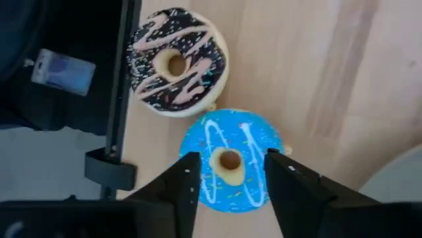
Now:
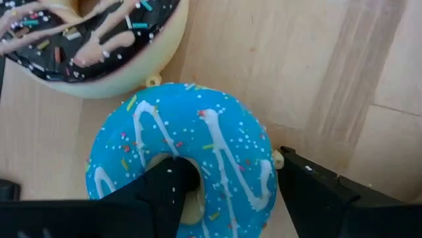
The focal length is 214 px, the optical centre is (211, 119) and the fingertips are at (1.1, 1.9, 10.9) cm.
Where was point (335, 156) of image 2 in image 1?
[325, 147]
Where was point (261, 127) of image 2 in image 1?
[274, 130]
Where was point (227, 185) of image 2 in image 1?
[256, 162]
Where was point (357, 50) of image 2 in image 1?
[334, 80]
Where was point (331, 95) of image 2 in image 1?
[319, 108]
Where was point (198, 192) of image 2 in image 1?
[239, 168]
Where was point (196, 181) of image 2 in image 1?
[238, 162]
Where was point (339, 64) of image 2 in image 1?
[323, 89]
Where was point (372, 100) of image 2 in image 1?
[347, 111]
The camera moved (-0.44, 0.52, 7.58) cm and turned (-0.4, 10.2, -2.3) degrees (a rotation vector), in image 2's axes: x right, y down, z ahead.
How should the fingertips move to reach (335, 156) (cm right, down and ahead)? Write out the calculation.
Match in image 1: (325, 147)
Lens distortion: small
With the camera's turn undone = (325, 147) rotated by (0.4, -10.2, 2.3) degrees = (279, 147)
Shift in x = 279 - 335 = -56 px
Pixels from centre = 279 - 211 = 68 px
Depth = (focal length × move right - pixels from centre × move ahead) / shift = (214 × (-0.44) - 68 × 7.58) / (-56) = (-94.16 - 515.44) / (-56) = -609.6 / (-56) = 10.9 cm
Right of the camera = (x - centre x) × depth / focal length = (335 - 211) × 10.9 / 214 = 6.3 cm
Down from the camera = (y - centre y) × depth / focal length = (156 - 119) × 10.9 / 214 = 1.9 cm
From the fingertips = (right, down, depth) - fingertips = (6.3, 1.9, 10.9) - (1.1, 1.9, 10.9) = (5.2, 0.0, 0.0) cm
Would closing now pinch that exact spot? no
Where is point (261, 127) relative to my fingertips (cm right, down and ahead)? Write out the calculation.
Match in image 1: (274, 130)
Lens distortion: small
With the camera's turn undone = (274, 130) rotated by (0.4, -10.2, 2.3) degrees = (234, 130)
Shift in x = 234 - 261 = -27 px
Pixels from centre = 234 - 211 = 23 px
Depth = (focal length × move right - pixels from centre × move ahead) / shift = (214 × (-0.44) - 23 × 7.58) / (-27) = (-94.16 - 174.34) / (-27) = -268.5 / (-27) = 9.9 cm
Right of the camera = (x - centre x) × depth / focal length = (261 - 211) × 9.9 / 214 = 2.3 cm
Down from the camera = (y - centre y) × depth / focal length = (127 - 119) × 9.9 / 214 = 0.4 cm
From the fingertips = (right, down, depth) - fingertips = (2.3, 0.4, 9.9) - (1.1, 1.9, 10.9) = (1.2, -1.5, -1.0) cm
Would closing now pinch that exact spot? maybe
